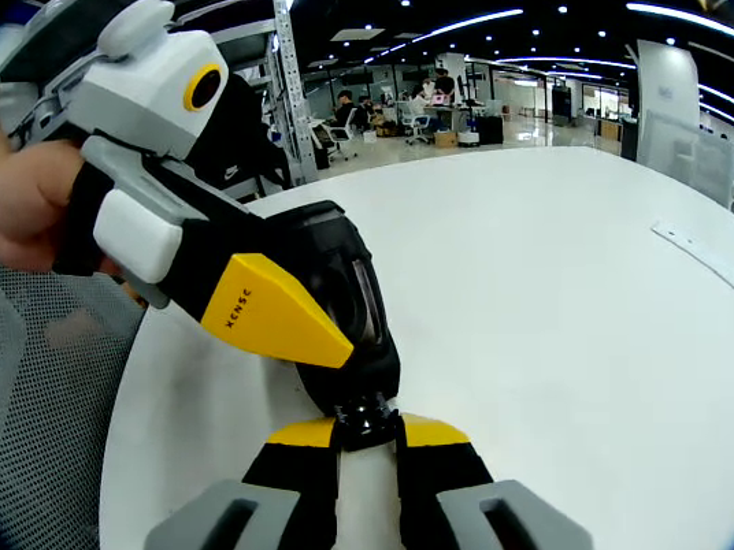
Operator: I'd like the distance from the camera to the case near 341,287.
Robot: 0.111 meters
Operator: Compare the depth of the surface at 448,379 and the surface at 318,441. Which is farther?
Robot: the surface at 448,379
Operator: What depth does the camera see the surface at 430,210 at?
Robot: 0.327 meters
Operator: does the surface at 512,69 sit further than 9.2 meters away from the lens
Robot: nope
Operator: Estimate, in the real 3D scene, the distance from the case near 341,287 to the surface at 512,69.
Robot: 6.703 meters
Operator: depth of the surface at 369,69
Robot: 4.808 meters
Operator: Compute the depth of the surface at 207,60 in camera coordinates.
Robot: 0.093 meters
Operator: The surface at 448,114 — depth?
Robot: 4.027 meters
